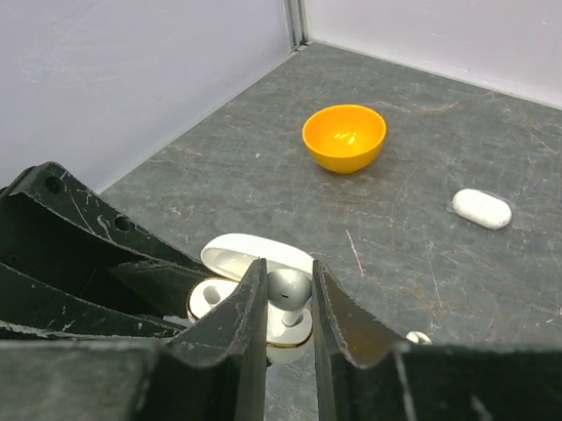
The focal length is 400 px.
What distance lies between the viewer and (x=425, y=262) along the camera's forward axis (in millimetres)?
448

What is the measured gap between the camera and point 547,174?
50.4cm

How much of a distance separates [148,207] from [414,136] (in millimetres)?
403

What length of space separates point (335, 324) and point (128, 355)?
60mm

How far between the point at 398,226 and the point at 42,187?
40.0cm

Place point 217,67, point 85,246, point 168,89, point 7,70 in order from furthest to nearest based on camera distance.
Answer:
point 217,67 → point 168,89 → point 7,70 → point 85,246

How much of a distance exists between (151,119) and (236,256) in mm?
616

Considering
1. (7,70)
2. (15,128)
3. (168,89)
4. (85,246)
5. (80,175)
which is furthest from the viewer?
(168,89)

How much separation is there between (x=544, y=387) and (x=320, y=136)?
0.548 metres

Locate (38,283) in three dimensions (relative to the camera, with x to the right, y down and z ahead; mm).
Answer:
(-93, 28, 156)

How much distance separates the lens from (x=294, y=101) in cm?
69.8

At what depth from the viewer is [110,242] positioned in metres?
0.179

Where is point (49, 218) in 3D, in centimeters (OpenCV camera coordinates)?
(-10.2, 0.4, 17.9)

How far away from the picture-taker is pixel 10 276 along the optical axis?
5.96 inches

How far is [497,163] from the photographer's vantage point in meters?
0.530

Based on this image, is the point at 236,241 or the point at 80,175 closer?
the point at 236,241

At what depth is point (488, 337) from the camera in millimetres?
382

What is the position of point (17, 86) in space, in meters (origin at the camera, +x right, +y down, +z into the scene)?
(-0.351, -0.166, 0.547)

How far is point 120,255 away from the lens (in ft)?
0.605

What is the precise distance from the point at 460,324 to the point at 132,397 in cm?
42.3

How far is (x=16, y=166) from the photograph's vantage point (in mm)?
587

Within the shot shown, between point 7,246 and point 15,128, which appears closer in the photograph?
point 7,246

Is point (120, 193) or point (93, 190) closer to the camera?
point (120, 193)
